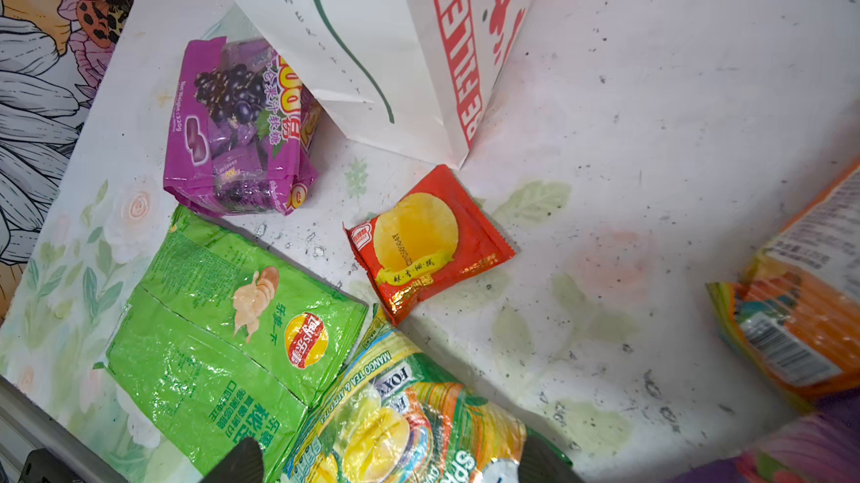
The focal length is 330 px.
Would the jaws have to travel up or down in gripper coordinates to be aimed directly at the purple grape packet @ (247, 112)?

up

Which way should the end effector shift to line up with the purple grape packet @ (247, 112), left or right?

left

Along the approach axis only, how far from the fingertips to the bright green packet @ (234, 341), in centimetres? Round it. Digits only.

17

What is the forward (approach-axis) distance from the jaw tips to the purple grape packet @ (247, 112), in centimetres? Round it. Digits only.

22

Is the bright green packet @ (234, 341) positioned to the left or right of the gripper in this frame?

left

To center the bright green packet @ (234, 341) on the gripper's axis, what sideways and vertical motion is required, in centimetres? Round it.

13 left, then 10 down

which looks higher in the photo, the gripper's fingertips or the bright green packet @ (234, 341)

the bright green packet @ (234, 341)

